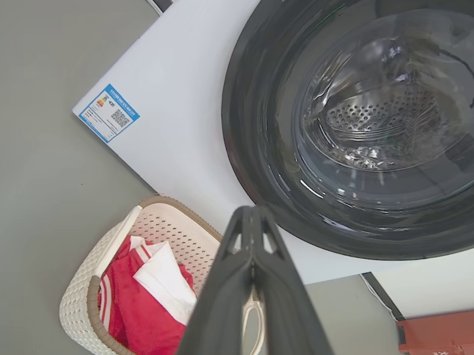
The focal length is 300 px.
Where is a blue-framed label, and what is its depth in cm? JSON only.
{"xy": [109, 114], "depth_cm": 51.1}
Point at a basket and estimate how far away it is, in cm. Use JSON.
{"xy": [161, 221], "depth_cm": 52.1}
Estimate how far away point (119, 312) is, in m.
0.43
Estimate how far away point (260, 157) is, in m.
0.47
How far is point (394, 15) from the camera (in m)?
0.34
